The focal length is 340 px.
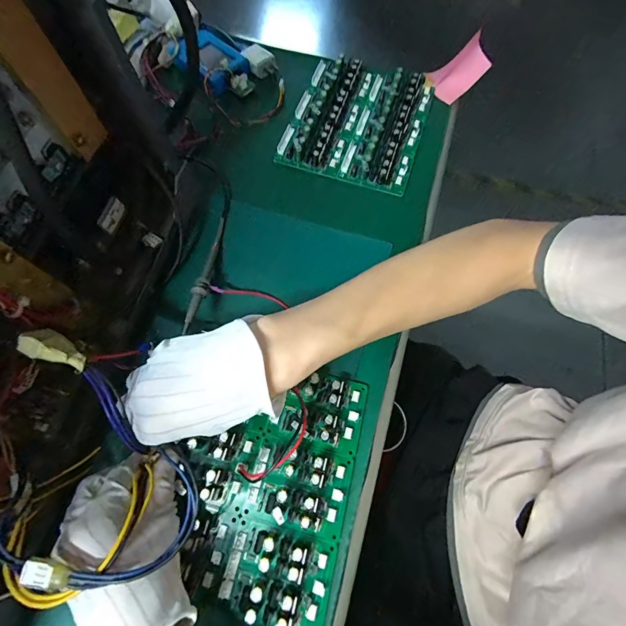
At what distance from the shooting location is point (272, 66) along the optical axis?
502 mm

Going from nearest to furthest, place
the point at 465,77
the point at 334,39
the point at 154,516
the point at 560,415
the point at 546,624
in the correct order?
the point at 154,516 < the point at 546,624 < the point at 560,415 < the point at 465,77 < the point at 334,39

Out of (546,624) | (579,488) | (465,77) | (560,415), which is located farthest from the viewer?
(465,77)

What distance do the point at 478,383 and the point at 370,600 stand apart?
35.2cm

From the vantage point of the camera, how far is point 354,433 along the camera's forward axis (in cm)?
32.5

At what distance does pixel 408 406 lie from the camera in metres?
0.556

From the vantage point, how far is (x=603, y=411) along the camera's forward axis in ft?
1.005

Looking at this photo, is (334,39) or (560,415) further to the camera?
(334,39)

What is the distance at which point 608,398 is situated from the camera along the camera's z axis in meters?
0.306

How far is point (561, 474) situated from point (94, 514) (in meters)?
0.430

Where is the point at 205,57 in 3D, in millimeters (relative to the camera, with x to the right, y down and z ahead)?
(-171, -406, 542)

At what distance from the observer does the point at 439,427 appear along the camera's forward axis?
517 millimetres

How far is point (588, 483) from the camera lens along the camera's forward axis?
12.59 inches

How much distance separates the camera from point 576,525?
12.19 inches

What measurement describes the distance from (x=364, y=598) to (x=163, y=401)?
47.3cm

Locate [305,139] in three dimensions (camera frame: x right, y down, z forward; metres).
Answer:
(-0.009, -0.223, 0.439)

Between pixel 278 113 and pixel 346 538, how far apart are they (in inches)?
20.71

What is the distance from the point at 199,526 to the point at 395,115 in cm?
53.7

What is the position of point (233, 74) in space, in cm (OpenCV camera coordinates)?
(-11.1, -33.3, 47.6)

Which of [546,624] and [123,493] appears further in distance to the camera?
[546,624]

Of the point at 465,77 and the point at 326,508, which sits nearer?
the point at 326,508

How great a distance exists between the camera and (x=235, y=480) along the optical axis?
0.306 metres

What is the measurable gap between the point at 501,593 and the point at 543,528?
12.0 centimetres
